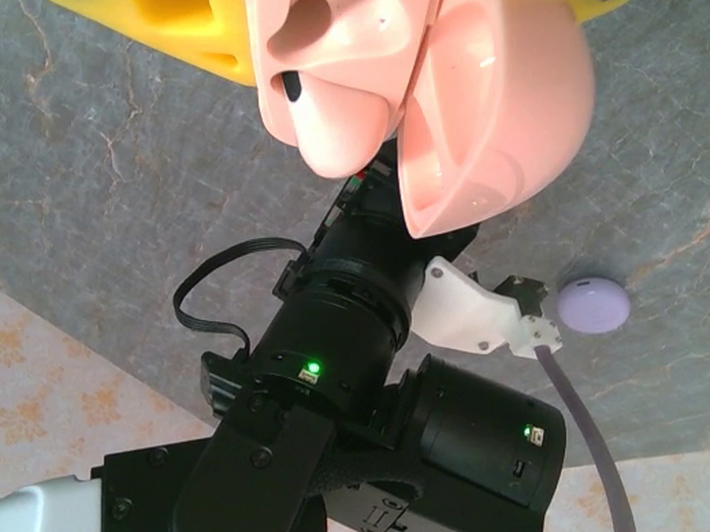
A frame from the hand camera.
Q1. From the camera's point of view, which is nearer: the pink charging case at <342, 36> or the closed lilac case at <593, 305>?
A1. Comparing the pink charging case at <342, 36> and the closed lilac case at <593, 305>, the smaller distance from the camera belongs to the pink charging case.

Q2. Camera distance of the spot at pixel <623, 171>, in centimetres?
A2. The spot at pixel <623, 171> appears at a camera distance of 32.4 cm.

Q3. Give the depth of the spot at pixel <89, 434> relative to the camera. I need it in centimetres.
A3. The range from the camera to the spot at pixel <89, 434> is 69.3 cm.

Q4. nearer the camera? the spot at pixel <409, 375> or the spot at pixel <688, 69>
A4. The spot at pixel <409, 375> and the spot at pixel <688, 69> differ in depth, and the closer of them is the spot at pixel <409, 375>.

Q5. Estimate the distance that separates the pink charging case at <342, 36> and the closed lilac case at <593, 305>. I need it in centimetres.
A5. The distance of the pink charging case at <342, 36> from the closed lilac case at <593, 305> is about 37.0 cm.

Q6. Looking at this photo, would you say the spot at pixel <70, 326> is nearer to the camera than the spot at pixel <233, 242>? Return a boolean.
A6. False

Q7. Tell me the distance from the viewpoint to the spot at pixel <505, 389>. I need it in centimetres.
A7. Along the camera's viewing axis, the spot at pixel <505, 389> is 21.8 cm out.

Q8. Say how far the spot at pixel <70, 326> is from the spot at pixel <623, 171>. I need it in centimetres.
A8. The straight-line distance between the spot at pixel <70, 326> and the spot at pixel <623, 171> is 61.2 cm.

